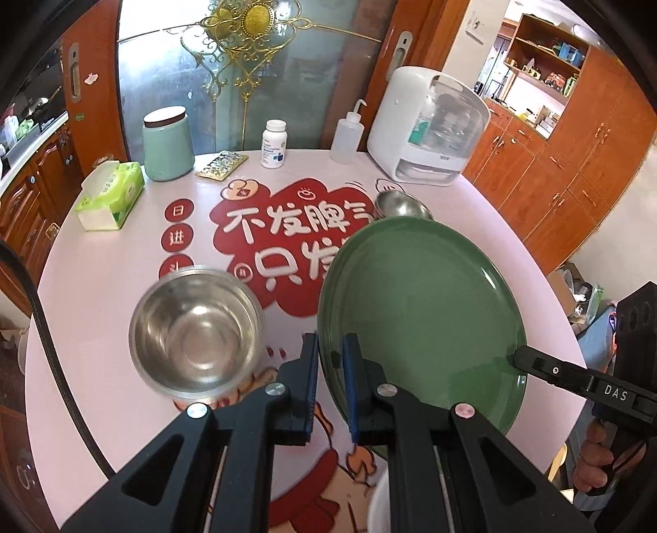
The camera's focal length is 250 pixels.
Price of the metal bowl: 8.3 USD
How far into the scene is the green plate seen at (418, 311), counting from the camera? 0.163 m
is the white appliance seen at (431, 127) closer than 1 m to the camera yes
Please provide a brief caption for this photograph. Gripper over a household table
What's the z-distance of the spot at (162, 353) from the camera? 0.232 m
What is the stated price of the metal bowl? The stated price of the metal bowl is 8.3 USD.
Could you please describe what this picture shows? The picture shows a black gripper holding a green plate above a pale table with a red printed design, on which metal bowls, a tissue pack, bottles and a white appliance are placed.
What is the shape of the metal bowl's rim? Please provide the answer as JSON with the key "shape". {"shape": "round"}
